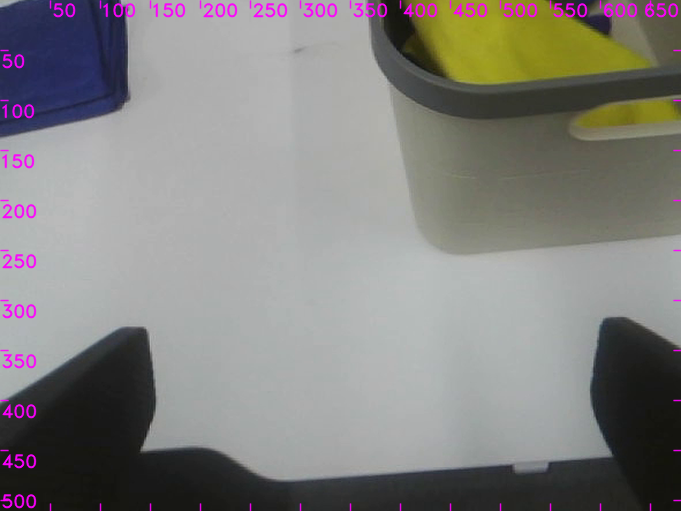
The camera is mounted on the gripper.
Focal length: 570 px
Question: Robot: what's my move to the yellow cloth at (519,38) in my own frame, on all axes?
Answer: 11.3 cm to the right, 4.2 cm up and 32.5 cm forward to reach the yellow cloth at (519,38).

